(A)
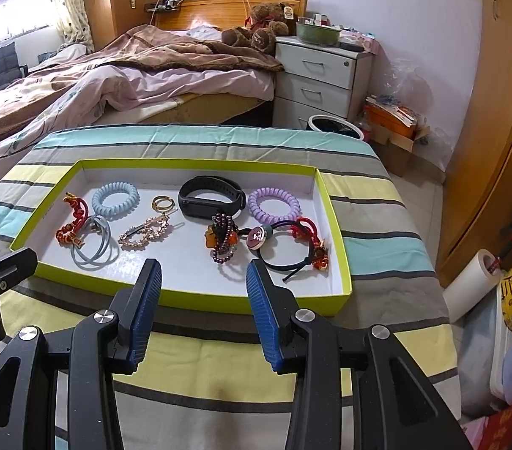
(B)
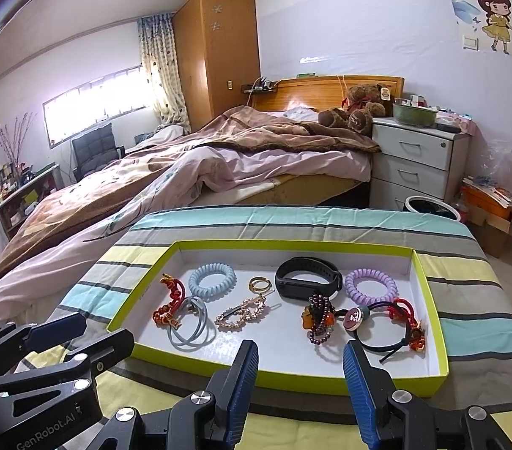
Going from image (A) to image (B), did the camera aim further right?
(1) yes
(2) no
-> 2
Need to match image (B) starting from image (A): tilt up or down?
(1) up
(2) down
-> 1
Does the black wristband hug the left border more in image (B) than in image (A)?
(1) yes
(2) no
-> 2
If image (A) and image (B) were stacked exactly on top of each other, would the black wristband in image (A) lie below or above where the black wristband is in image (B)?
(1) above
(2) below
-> 1
